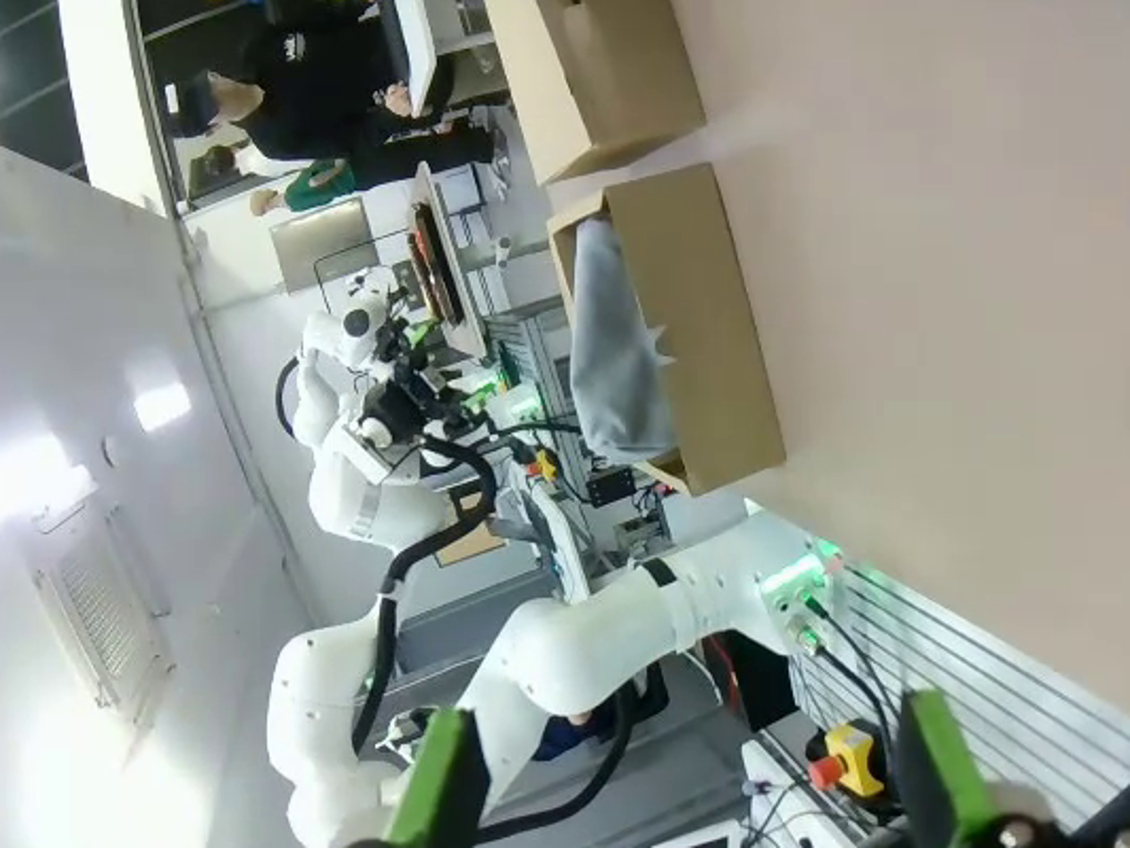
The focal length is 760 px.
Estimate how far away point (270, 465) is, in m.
5.439
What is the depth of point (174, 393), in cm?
407.3
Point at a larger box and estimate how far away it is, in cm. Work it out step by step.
Pixel: (668, 217)
Edge pixels: (625, 185), (707, 490)
Apparent size = sqrt((707 - 625)^2 + (490 - 185)^2) = 316 px
Physical size: about 23.4 cm
Depth = focal length * physical size / apparent size = 760 * 23.4 / 316 = 56.3 cm
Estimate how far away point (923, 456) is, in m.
0.427
